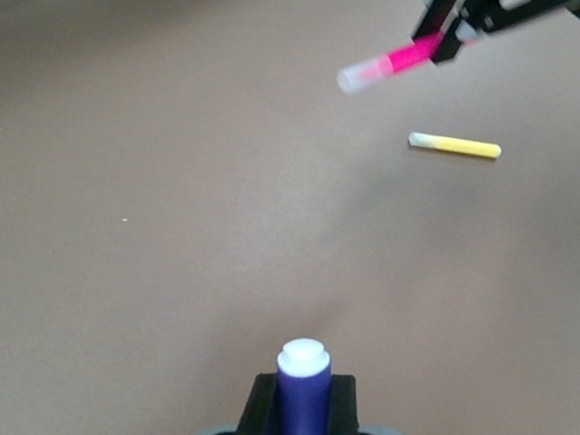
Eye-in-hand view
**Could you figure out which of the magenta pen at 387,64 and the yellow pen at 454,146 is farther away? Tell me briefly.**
The yellow pen.

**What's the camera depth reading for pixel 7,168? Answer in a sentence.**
I'd estimate 445 mm.

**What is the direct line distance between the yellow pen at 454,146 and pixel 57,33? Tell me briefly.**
Close to 466 mm.

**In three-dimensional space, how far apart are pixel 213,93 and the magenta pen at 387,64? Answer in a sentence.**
I get 254 mm.

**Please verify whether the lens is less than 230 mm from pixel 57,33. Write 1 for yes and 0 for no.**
0

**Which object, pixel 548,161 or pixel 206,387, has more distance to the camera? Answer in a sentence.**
Pixel 548,161 is deeper.

